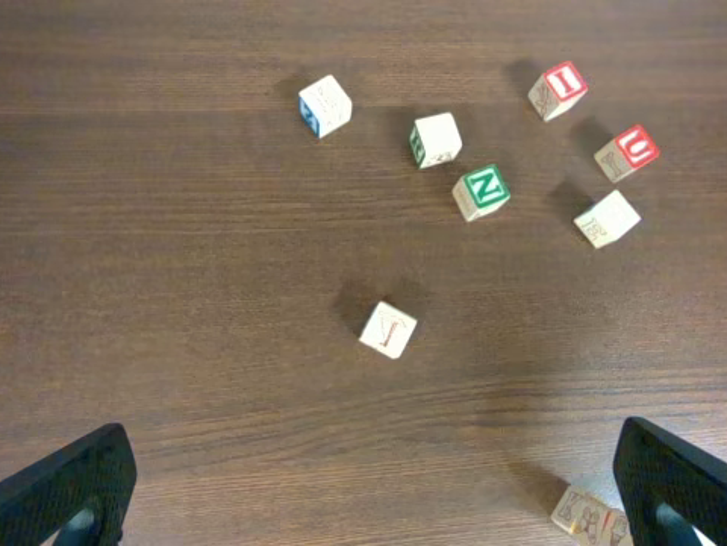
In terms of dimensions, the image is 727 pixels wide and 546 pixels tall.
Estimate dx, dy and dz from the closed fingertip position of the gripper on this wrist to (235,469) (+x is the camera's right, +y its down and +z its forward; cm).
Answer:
(-9.2, 10.5, 25.5)

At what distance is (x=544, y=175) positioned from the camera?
0.416 metres

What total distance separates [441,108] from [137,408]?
33.7cm

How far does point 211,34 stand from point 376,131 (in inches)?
6.40

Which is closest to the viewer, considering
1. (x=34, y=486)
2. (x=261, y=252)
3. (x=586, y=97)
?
(x=34, y=486)

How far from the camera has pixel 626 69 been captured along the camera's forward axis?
44.5 cm

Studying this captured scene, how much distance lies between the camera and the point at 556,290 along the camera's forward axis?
39.6 centimetres

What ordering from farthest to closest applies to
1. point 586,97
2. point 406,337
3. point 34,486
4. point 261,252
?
point 586,97 > point 261,252 > point 406,337 > point 34,486

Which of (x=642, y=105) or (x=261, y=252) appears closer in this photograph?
(x=261, y=252)

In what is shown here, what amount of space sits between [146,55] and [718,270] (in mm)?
518

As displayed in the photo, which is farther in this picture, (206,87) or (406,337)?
(206,87)

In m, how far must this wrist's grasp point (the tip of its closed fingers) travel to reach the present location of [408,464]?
0.287

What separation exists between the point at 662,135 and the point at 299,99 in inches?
12.84

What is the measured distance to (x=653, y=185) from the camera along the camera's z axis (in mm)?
423

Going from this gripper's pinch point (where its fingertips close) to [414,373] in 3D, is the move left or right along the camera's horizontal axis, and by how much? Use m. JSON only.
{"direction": "right", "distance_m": 0.037}

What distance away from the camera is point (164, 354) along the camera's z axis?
36.2 cm

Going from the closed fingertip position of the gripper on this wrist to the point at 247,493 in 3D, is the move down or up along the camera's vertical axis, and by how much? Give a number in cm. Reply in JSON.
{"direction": "down", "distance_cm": 12.1}

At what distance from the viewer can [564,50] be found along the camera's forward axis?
444mm

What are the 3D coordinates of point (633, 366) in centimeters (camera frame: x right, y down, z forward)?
(21.9, 7.5, 38.8)

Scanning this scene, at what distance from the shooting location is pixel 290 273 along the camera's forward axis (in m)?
0.381

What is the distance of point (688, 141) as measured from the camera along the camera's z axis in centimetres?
43.6

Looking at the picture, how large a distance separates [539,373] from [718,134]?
28.7 centimetres

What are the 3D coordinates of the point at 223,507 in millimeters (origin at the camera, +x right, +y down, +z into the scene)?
(-98, 163, 344)

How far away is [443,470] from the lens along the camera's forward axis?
36.0 cm

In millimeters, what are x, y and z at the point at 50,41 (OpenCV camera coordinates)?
(-255, -188, 405)

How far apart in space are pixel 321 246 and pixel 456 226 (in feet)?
0.363

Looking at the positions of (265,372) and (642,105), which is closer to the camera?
(265,372)
